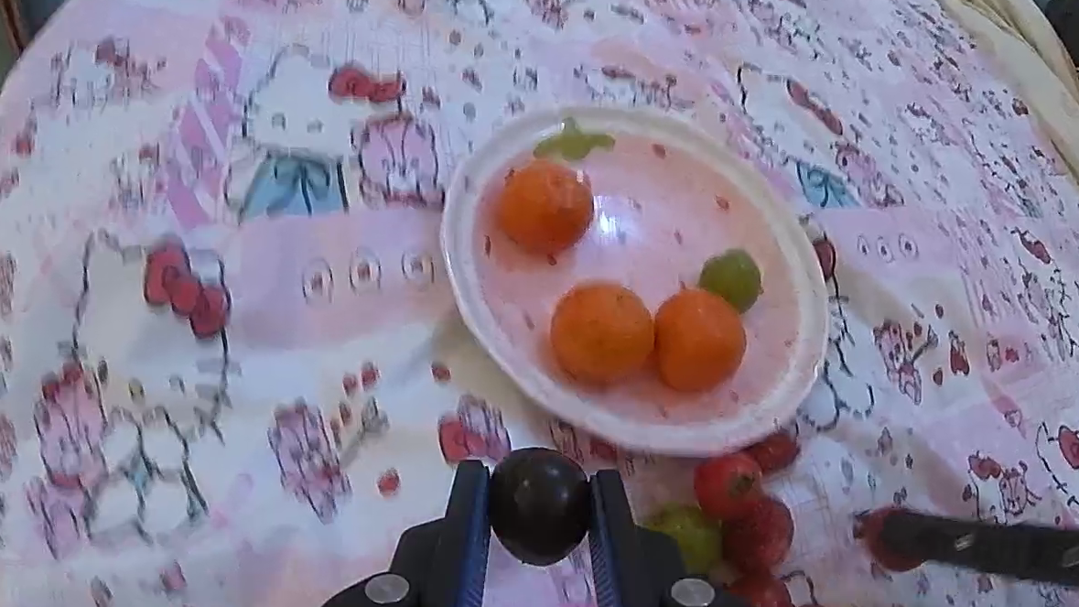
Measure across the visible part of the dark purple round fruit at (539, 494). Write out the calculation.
Actual span ≈ 2.6 cm
Opposite edges: (539, 448), (539, 566)
Apparent span = 566 − 448 = 118 px
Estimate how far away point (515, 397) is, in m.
0.223
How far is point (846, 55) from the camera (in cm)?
43.6
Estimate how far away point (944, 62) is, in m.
0.530
